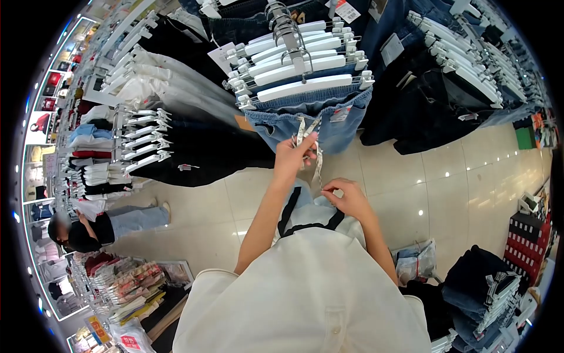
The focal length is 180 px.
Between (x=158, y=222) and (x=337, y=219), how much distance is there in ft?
7.290

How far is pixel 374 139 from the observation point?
1106 millimetres

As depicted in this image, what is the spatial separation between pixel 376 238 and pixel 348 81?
363mm

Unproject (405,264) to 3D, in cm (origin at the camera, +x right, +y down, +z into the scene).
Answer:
(100.1, 66.0, 122.8)

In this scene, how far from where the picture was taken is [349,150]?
1.456 meters

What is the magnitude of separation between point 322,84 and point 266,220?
31.6 cm

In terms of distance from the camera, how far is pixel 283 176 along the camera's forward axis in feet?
1.276

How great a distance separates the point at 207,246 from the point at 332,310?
1.884 metres

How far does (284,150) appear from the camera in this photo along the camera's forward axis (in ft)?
1.288

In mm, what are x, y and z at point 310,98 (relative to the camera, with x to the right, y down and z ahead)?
(47, -210, 383)

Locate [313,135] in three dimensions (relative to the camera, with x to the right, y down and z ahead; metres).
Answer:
(0.053, -0.120, 0.396)

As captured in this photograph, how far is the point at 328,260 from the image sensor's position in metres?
0.302

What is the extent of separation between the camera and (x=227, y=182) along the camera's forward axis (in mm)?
1609

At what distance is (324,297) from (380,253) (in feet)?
0.762

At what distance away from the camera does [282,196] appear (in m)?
0.401

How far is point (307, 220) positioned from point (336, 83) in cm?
36.7

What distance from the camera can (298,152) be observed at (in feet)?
1.284

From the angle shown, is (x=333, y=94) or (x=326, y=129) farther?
(x=326, y=129)

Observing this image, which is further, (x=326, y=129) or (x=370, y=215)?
(x=326, y=129)

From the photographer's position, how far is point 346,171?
1.527 metres
